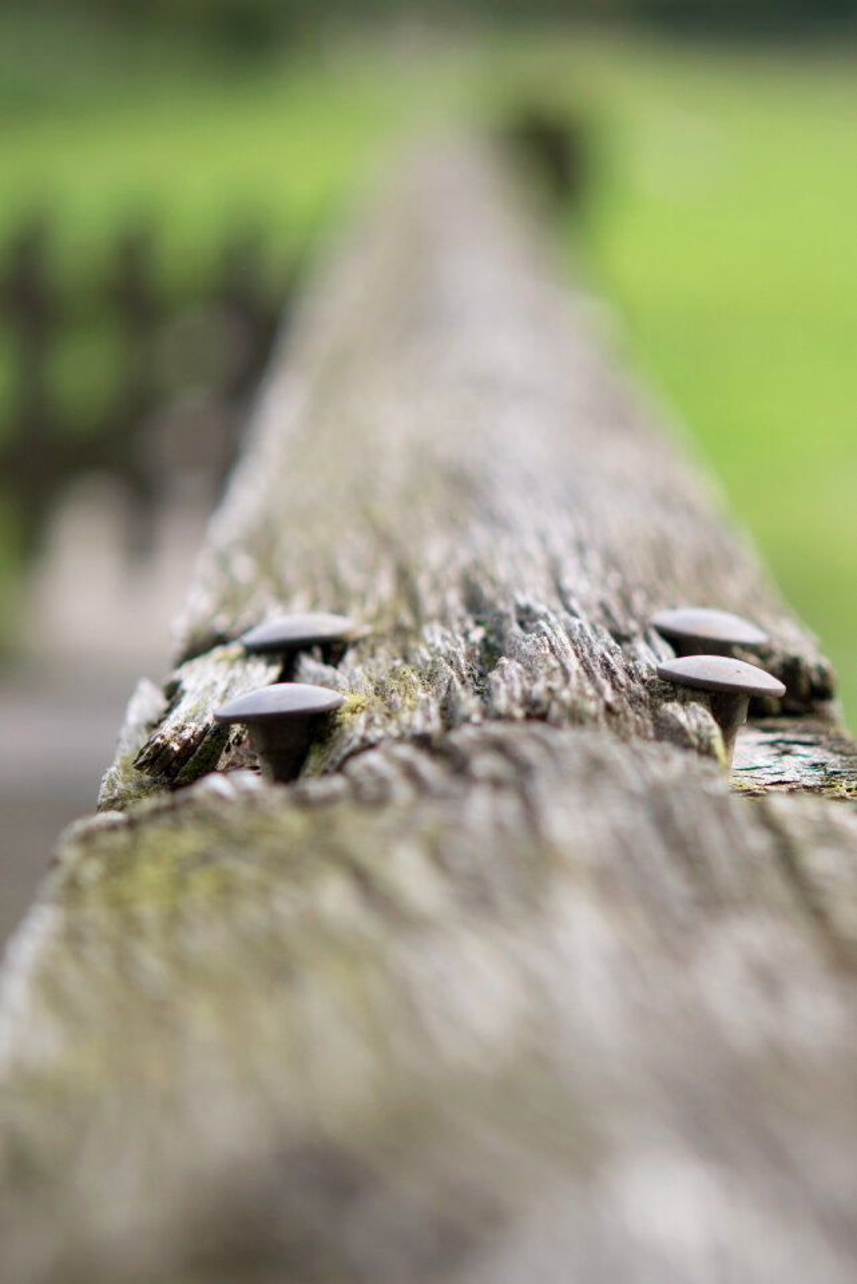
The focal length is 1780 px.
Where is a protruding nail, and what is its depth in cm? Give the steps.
Pixel: (723, 689)
Edge pixels: (670, 660), (780, 696)
Size in the image = √((780 - 670)² + (696 - 660)²) = 116 px
Actual size ≈ 1.2 cm
Depth = focal length × actual size / size in the image = 1780 × 1.2 / 116 = 18.4 cm
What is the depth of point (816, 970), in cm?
13.7
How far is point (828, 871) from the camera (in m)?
0.147
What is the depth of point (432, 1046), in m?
0.129
